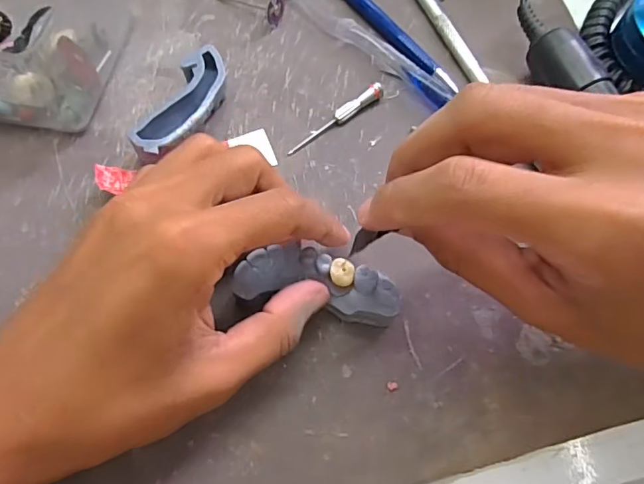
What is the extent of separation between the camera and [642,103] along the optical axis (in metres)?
0.144

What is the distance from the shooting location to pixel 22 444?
0.497 feet

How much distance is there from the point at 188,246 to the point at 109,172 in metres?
0.102

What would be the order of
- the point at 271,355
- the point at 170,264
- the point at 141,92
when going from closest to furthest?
the point at 170,264 → the point at 271,355 → the point at 141,92

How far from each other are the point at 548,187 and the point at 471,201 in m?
0.020

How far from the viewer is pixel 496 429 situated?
0.203m

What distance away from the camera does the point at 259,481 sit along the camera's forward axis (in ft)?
0.638

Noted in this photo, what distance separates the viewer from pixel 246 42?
0.915 feet

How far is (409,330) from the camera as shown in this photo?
21.8cm

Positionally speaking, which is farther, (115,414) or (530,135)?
(115,414)

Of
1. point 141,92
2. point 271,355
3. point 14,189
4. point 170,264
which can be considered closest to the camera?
point 170,264

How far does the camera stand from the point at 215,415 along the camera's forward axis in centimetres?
20.2

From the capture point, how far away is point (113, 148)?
251 millimetres

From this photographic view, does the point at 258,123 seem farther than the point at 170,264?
Yes

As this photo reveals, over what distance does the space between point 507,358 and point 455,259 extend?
0.071m

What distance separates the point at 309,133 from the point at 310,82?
34 millimetres

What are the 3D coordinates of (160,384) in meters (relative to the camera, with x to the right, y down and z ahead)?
(-0.053, 0.047, 0.163)

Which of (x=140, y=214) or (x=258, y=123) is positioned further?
(x=258, y=123)

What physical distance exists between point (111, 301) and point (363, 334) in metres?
0.107

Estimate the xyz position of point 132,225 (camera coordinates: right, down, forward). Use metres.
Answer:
(-0.061, -0.005, 0.160)

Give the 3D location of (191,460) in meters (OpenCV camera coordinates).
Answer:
(-0.052, 0.087, 0.196)

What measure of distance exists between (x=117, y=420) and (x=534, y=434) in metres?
0.159

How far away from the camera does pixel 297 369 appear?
0.690 feet
